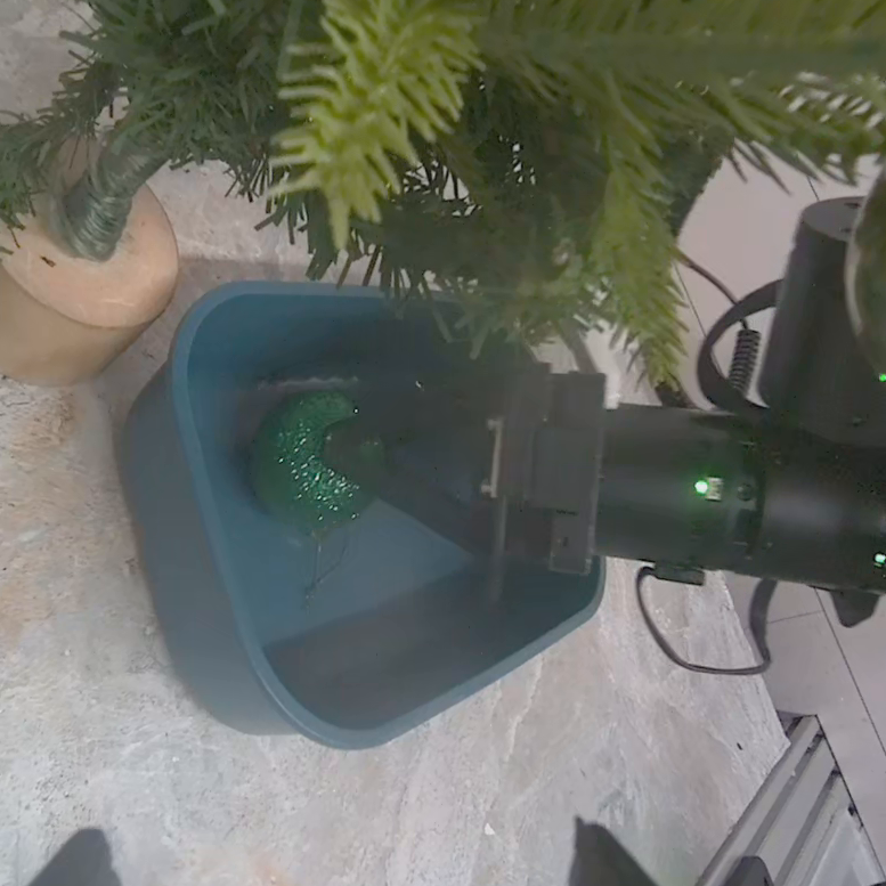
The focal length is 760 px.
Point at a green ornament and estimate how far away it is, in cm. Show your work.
Pixel: (306, 493)
Opposite edges: (293, 395), (320, 534)
Apparent size = sqrt((320 - 293)^2 + (534 - 395)^2) = 142 px
Actual size: about 5.7 cm
Distance = focal length * actual size / apparent size = 760 * 5.7 / 142 = 30.5 cm
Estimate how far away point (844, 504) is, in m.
0.266
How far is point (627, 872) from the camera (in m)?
0.081
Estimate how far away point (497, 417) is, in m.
0.284
